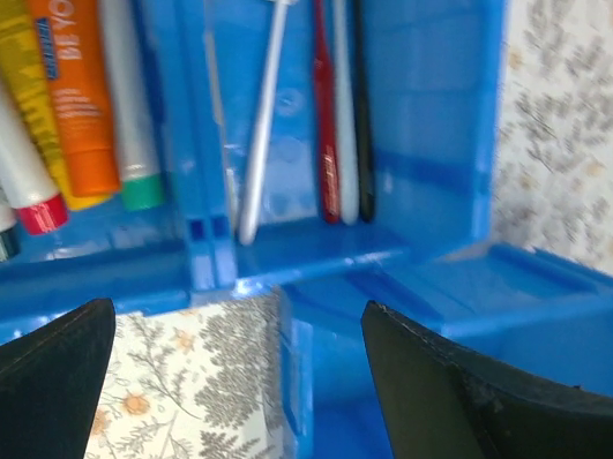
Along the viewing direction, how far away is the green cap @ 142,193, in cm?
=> It's roughly 27.7 cm from the lens.
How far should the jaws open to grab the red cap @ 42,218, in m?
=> roughly 0.017 m
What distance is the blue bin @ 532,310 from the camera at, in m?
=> About 0.273 m from the camera.
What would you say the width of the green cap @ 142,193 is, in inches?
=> Best guess: 1.0 in.
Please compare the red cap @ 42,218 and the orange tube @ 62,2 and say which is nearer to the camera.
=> The orange tube is closer.
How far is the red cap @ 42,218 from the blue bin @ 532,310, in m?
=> Best guess: 0.302 m.
